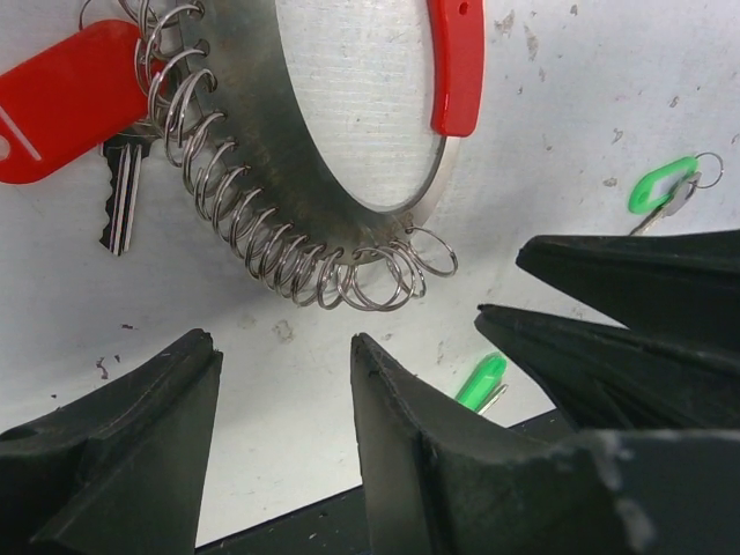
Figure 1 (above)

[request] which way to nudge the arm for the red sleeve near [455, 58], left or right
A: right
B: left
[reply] A
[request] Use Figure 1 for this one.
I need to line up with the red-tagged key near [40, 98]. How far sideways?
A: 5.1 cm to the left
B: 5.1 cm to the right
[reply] A
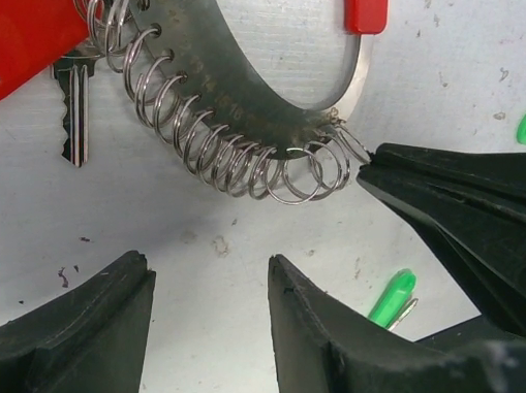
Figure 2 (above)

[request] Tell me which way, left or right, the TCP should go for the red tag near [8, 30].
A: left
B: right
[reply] A
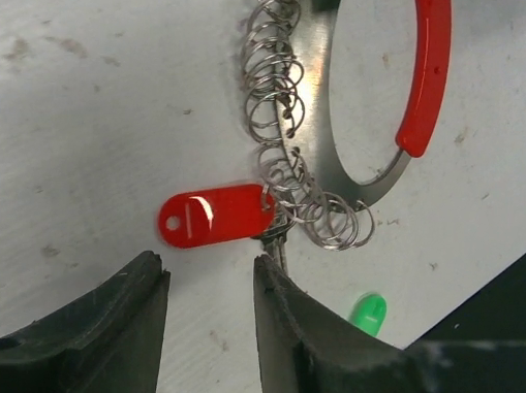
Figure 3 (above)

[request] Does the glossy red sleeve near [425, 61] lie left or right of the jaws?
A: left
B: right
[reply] B
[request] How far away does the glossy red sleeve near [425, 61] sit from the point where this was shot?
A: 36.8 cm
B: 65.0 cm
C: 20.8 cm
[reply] C
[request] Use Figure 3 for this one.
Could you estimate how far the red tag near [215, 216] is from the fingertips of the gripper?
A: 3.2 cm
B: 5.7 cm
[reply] A
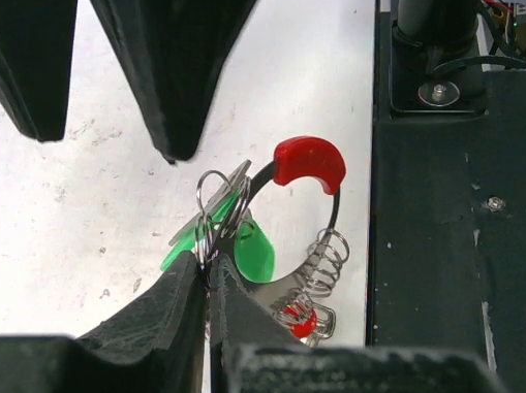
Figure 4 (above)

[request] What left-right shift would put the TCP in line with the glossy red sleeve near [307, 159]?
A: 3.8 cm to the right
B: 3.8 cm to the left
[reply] A
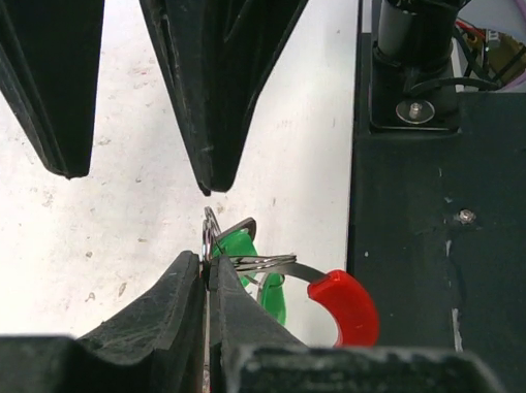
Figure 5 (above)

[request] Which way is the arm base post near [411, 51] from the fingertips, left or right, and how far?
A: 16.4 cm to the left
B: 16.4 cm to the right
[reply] B
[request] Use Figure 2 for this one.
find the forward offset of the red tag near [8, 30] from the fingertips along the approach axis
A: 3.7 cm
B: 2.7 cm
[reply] B
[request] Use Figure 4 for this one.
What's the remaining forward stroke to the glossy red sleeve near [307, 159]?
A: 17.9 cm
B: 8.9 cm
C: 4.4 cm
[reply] C
